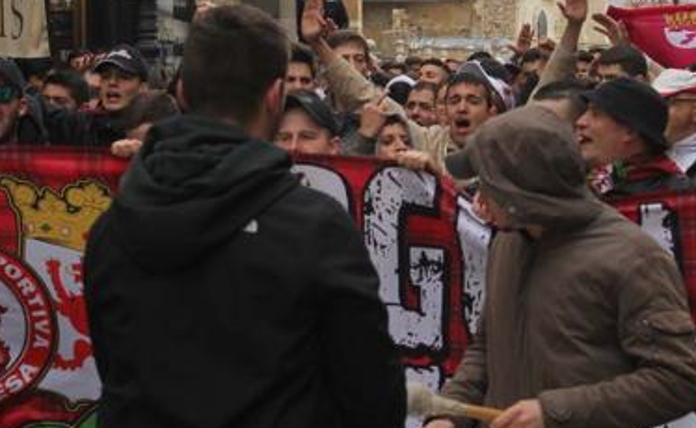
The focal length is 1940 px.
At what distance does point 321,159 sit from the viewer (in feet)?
22.6

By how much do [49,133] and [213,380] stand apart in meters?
5.42

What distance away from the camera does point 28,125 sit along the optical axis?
8.72 m

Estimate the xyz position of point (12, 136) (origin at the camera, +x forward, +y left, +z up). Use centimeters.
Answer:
(806, 138, 32)

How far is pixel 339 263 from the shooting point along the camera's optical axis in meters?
3.75

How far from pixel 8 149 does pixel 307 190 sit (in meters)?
3.23

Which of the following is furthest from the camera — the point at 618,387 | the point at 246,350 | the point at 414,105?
the point at 414,105

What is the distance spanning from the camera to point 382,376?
381 cm

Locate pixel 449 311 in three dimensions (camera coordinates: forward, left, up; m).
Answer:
(6.81, -0.36, -0.34)

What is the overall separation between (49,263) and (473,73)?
9.05ft

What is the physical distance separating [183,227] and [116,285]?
25cm

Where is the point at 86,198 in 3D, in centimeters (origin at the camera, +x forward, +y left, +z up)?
(690, 92, 6)

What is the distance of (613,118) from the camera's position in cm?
592

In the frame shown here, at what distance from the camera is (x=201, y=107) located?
12.8ft

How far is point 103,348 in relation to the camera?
158 inches

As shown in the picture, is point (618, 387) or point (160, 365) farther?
point (618, 387)

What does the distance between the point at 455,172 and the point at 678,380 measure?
5.02ft

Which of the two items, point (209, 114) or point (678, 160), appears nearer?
point (209, 114)

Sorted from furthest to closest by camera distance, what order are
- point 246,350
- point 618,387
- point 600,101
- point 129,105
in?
1. point 129,105
2. point 600,101
3. point 618,387
4. point 246,350

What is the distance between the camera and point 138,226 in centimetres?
380

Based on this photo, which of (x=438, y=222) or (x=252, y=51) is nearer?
(x=252, y=51)

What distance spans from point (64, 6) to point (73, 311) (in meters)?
14.8

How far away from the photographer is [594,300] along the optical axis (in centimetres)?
459
